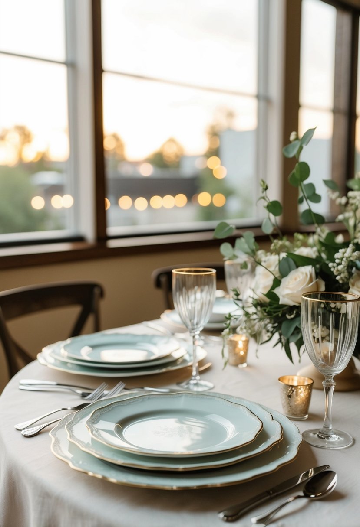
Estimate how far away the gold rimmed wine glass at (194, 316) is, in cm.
99.1
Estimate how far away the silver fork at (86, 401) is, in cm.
81.1
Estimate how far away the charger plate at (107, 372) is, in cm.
107.0
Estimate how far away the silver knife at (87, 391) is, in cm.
99.4
